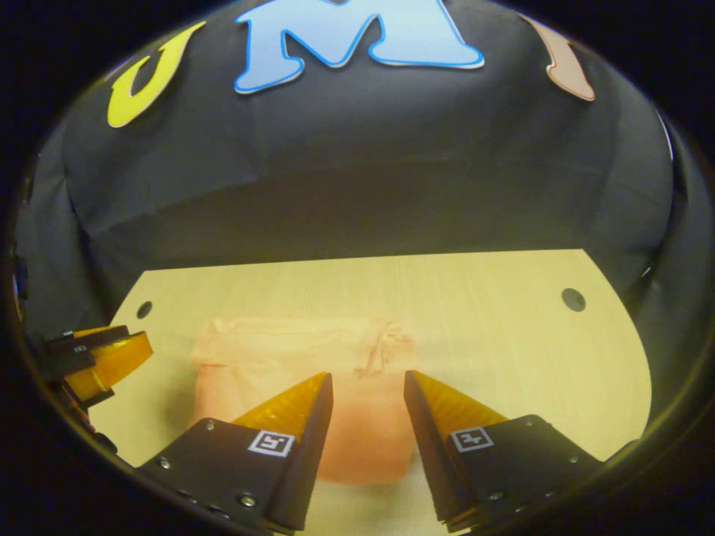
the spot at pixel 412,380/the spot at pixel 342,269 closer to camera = spot at pixel 412,380
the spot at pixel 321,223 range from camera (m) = 0.405
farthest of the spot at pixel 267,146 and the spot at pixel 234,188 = spot at pixel 234,188
